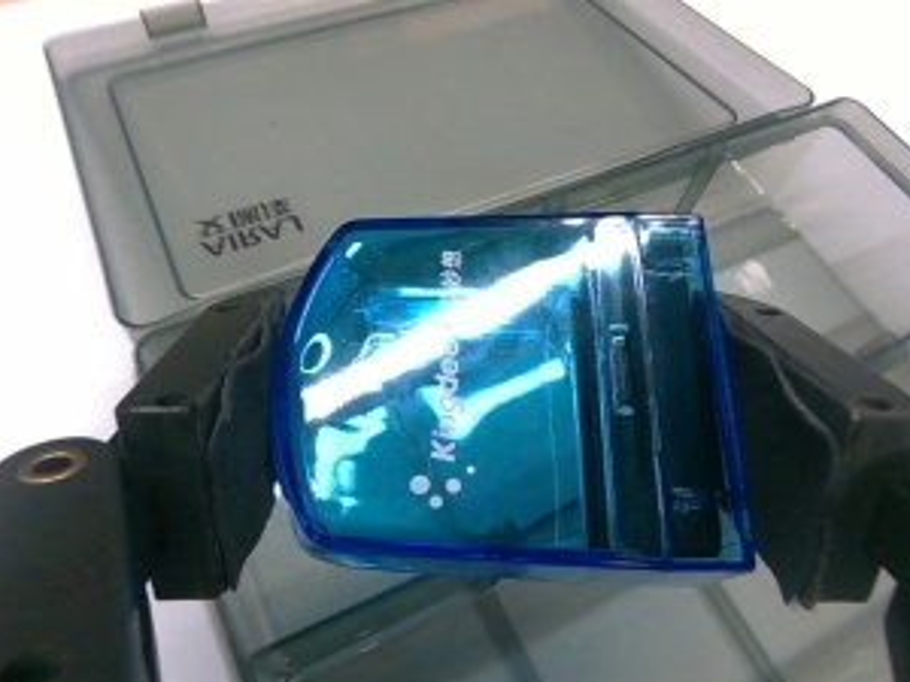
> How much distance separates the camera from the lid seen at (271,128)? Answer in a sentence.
It's about 214 millimetres away.
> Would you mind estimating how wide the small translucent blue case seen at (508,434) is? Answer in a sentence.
I'd say 61 millimetres.
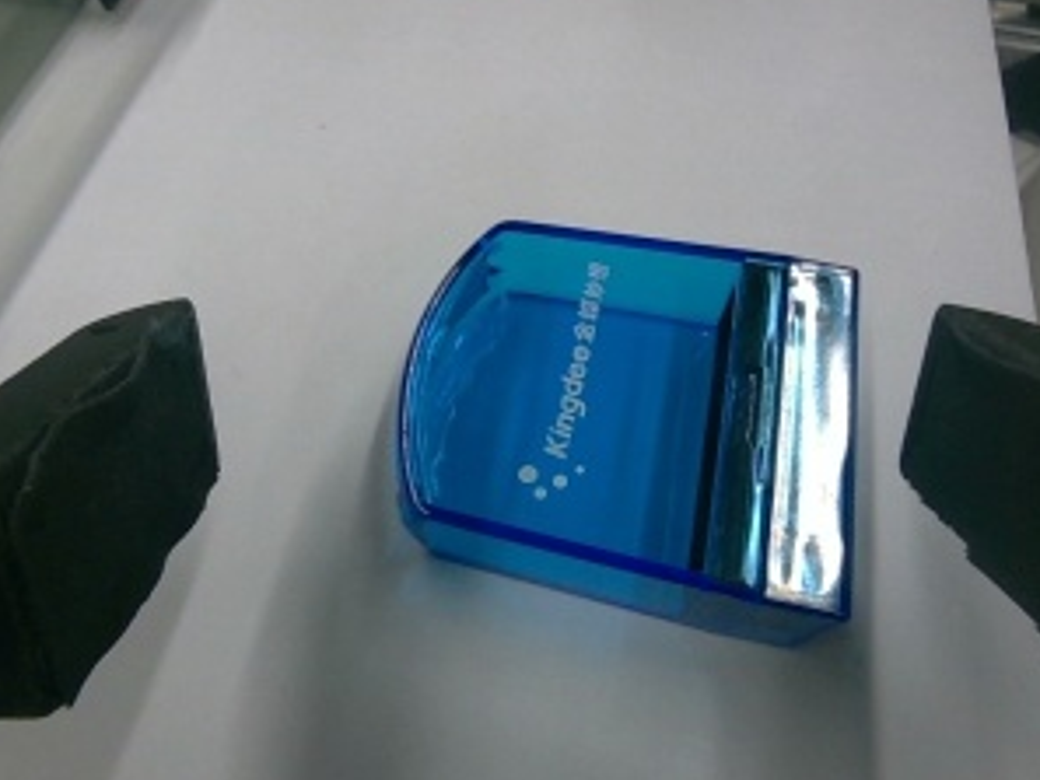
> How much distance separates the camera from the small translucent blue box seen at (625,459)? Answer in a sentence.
It's about 113 millimetres away.
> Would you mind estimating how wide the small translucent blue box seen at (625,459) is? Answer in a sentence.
I'd say 60 millimetres.
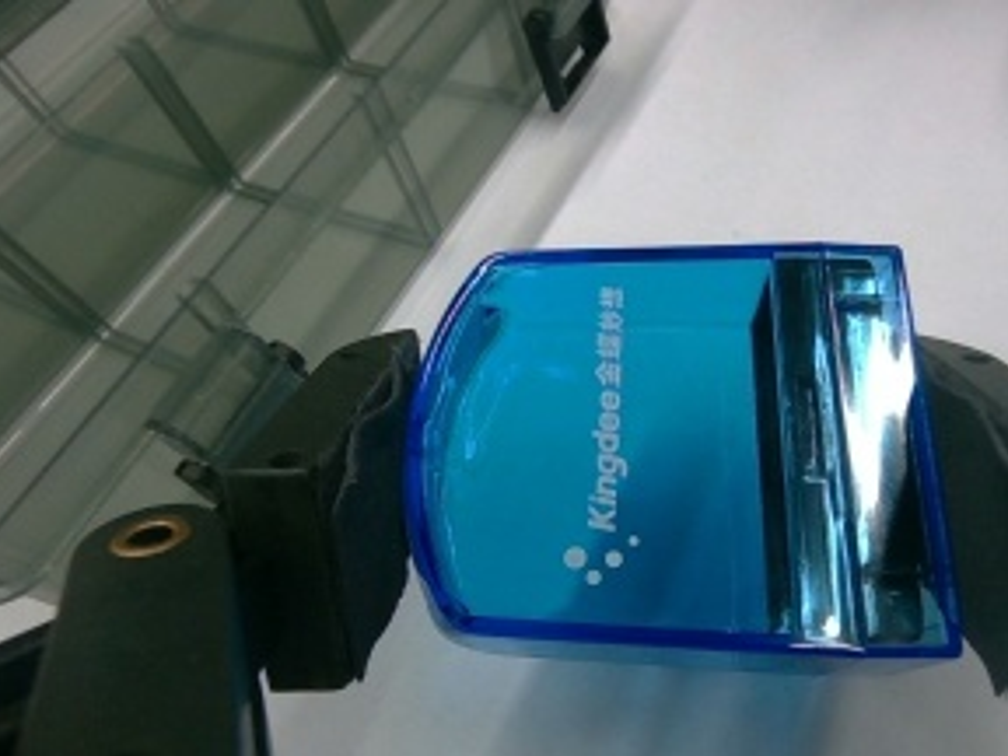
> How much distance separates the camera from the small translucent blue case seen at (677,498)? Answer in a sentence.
It's about 87 millimetres away.
